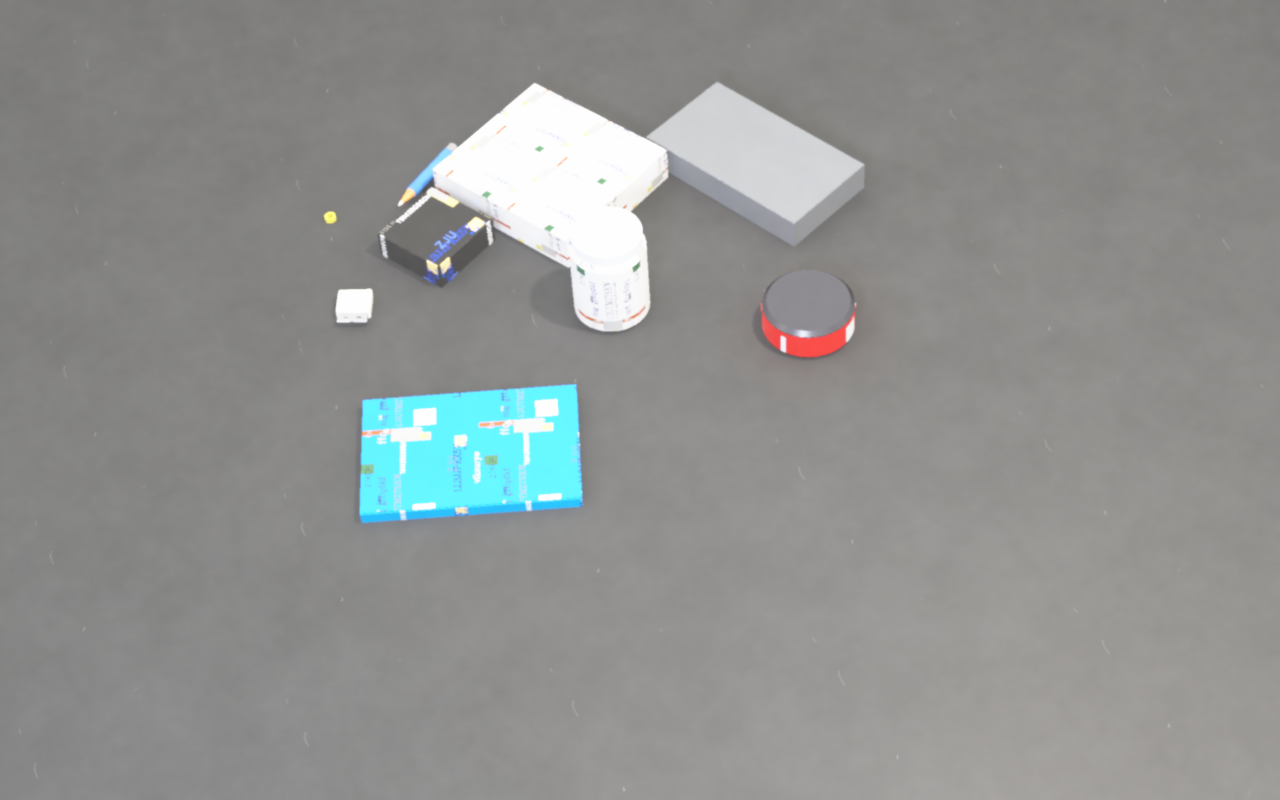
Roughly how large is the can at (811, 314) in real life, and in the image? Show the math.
Physical size ≈ 8.3 cm
Opposite edges: (762, 314), (854, 314)
Size in the image = 854 − 762 = 92 px
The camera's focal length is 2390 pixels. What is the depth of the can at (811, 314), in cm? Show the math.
Depth = focal length × physical size ÷ size in the image = 2390 × 8.3 ÷ 92 = 215.6 cm
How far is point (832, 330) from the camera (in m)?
2.15
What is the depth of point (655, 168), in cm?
231.4
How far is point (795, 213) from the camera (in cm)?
225.5
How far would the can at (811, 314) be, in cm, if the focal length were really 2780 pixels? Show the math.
Depth = focal length × physical size ÷ size in the image = 2780 × 8.3 ÷ 92 = 250.8 cm
